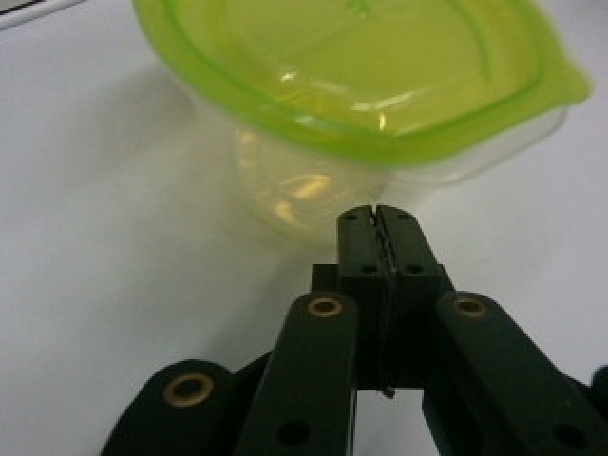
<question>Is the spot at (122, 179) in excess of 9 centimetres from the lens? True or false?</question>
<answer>True.</answer>
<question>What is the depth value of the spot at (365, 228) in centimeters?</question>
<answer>9.5 centimetres.</answer>
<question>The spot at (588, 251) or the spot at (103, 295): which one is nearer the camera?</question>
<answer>The spot at (103, 295).</answer>
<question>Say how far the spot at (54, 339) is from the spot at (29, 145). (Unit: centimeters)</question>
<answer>7.0 centimetres.</answer>
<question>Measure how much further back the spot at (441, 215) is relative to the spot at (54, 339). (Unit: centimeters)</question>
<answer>3.5 centimetres.</answer>
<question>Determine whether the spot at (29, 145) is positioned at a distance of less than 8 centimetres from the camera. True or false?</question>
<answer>False.</answer>
